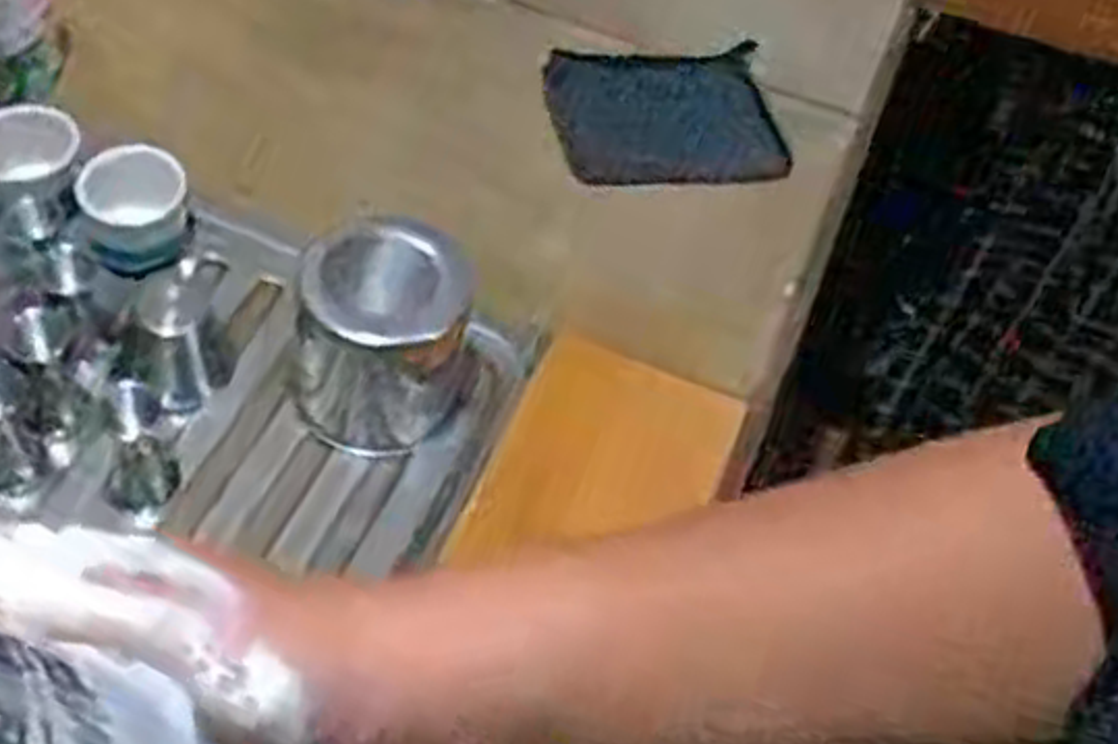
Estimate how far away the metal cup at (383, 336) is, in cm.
76.5
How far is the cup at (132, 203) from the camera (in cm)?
83.4
